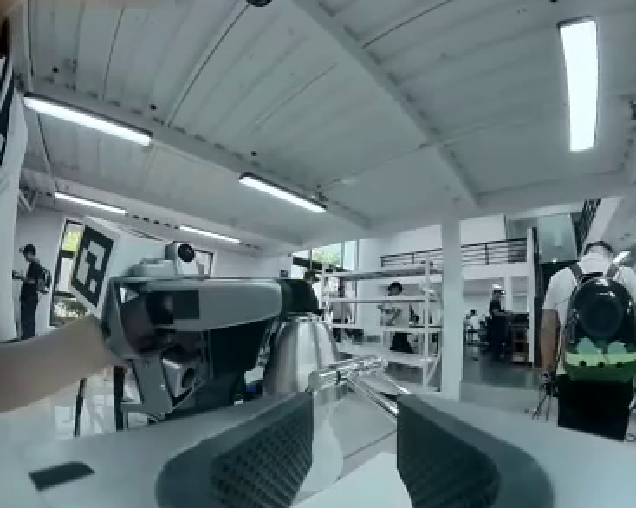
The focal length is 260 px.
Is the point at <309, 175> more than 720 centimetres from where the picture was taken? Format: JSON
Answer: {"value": false}
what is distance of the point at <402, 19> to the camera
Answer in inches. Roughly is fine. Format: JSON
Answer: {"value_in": 54}
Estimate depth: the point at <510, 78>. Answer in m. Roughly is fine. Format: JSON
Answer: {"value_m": 1.53}
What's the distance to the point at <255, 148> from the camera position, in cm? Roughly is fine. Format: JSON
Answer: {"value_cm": 305}
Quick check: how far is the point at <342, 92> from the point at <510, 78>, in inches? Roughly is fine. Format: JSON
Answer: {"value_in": 56}
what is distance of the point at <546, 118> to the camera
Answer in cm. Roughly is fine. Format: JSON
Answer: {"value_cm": 175}
